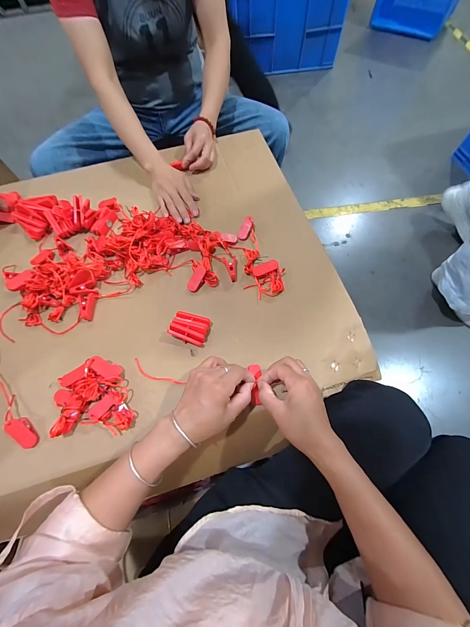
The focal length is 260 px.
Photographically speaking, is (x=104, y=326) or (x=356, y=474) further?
(x=104, y=326)

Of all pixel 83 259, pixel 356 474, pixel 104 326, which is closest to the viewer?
pixel 356 474

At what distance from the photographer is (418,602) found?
25.2 centimetres

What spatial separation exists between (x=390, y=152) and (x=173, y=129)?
1071 mm

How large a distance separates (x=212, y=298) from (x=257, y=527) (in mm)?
342

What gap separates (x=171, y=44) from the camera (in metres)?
0.65

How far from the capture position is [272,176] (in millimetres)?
611

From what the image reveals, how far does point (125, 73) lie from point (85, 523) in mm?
939

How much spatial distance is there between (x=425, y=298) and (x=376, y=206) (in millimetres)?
432

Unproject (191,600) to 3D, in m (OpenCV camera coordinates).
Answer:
(-0.038, 0.249, 0.227)

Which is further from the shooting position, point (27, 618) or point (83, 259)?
point (83, 259)

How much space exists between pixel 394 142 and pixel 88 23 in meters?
1.33

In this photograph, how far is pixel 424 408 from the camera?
0.78 m

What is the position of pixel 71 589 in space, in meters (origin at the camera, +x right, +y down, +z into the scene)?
(-0.133, 0.224, 0.212)

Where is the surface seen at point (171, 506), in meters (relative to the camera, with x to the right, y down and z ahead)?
(-0.129, 0.391, 0.530)

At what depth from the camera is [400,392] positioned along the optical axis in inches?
15.38

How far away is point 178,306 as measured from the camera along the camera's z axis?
0.47 m

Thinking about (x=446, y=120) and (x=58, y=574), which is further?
(x=446, y=120)

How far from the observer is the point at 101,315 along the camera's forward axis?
18.59 inches

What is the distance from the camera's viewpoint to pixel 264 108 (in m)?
0.71

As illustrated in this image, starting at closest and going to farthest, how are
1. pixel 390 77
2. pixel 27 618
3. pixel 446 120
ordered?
pixel 27 618
pixel 446 120
pixel 390 77

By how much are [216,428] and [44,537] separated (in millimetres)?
211

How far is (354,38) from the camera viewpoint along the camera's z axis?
1673 mm
